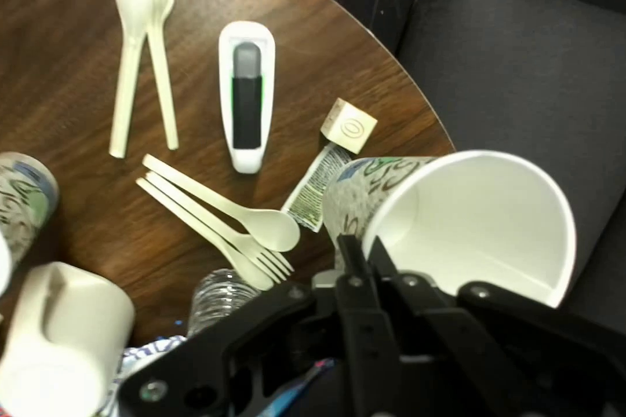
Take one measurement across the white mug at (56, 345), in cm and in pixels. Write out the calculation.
True size ≈ 8.4 cm
Edges: (8, 329), (118, 367)
Apparent size = sqrt((118 - 8)^2 + (367 - 329)^2) = 116 px
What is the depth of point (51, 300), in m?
0.333
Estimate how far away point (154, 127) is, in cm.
34.2
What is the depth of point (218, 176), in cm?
36.3
